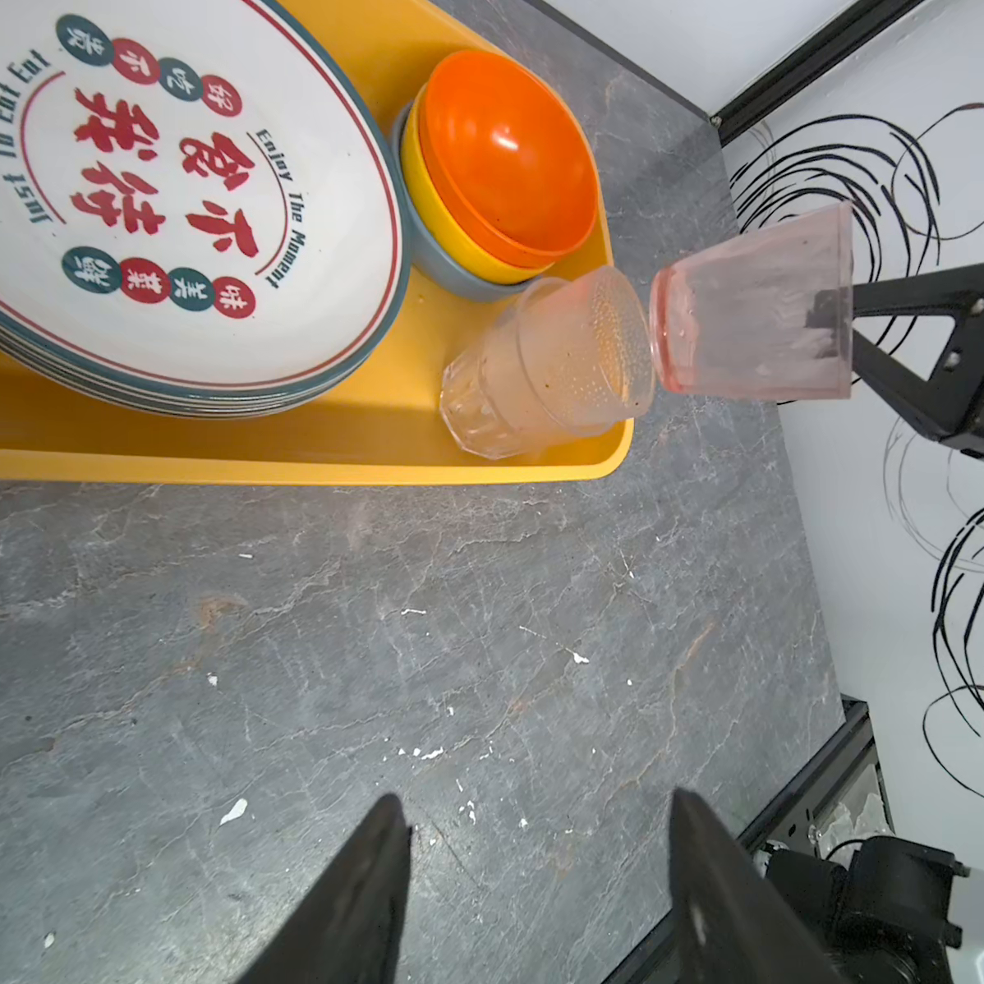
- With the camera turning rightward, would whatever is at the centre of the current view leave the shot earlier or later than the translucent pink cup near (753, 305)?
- earlier
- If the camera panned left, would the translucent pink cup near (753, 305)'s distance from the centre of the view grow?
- yes
